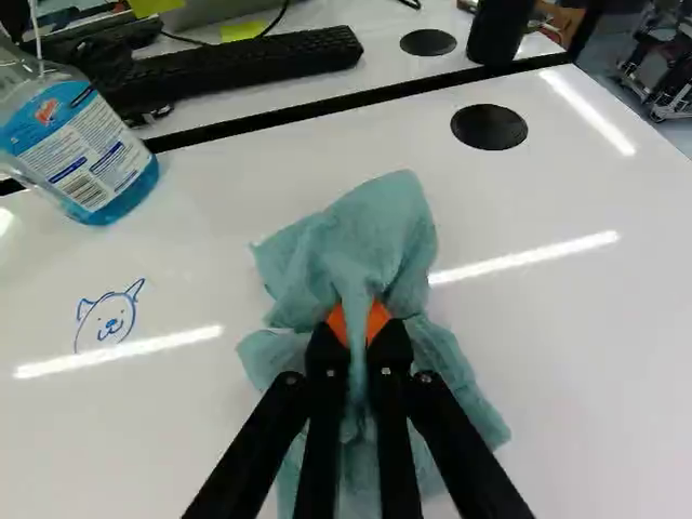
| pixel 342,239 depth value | 6.3 inches |
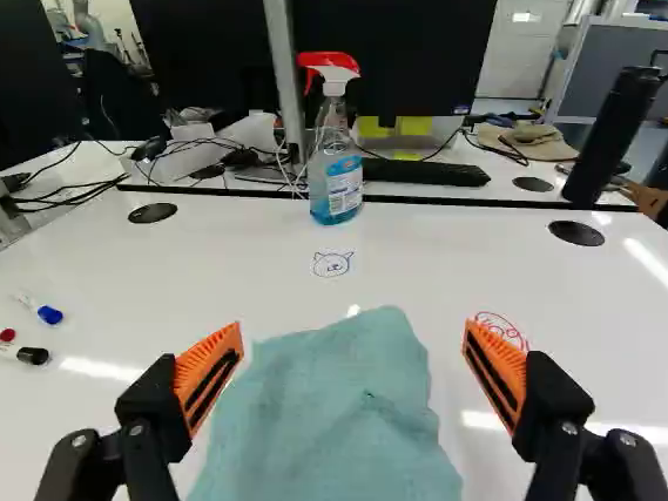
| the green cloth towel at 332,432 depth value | 8.5 inches |
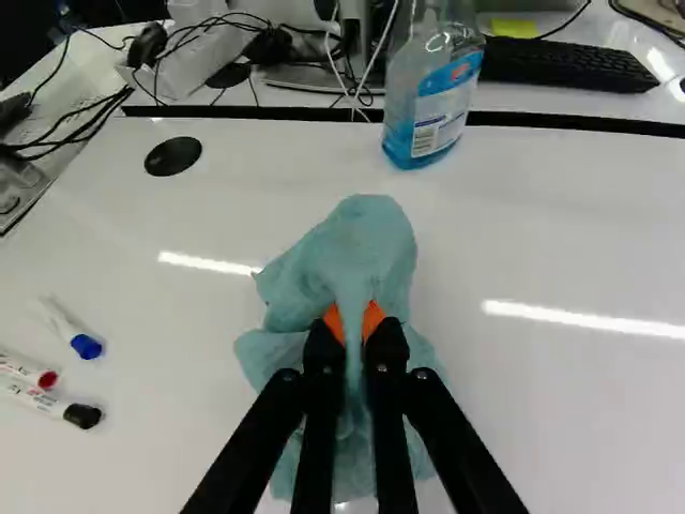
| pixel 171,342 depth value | 10.1 inches |
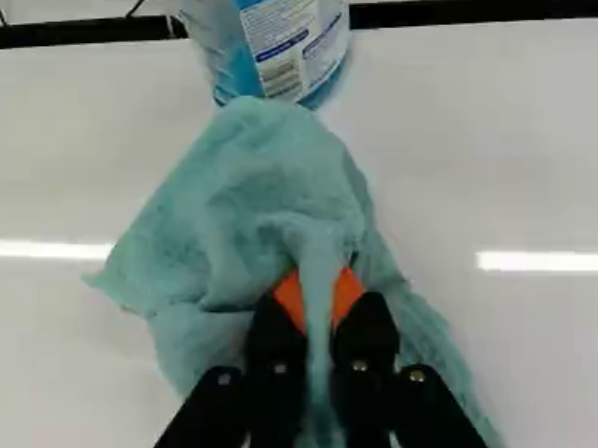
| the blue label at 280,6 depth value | 7.7 inches |
